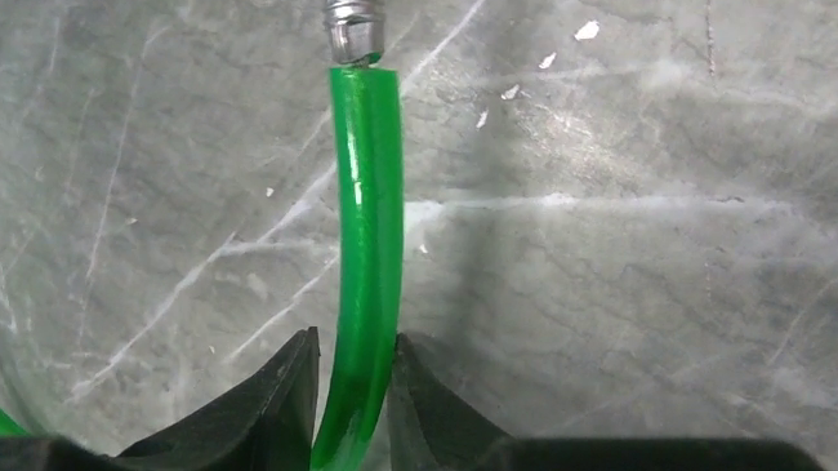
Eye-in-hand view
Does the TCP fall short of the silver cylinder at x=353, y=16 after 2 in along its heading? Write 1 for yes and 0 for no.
0
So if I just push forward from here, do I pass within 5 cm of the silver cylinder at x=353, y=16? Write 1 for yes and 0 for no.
0
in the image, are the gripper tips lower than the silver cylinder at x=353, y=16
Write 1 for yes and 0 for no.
1
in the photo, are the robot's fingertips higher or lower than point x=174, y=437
higher
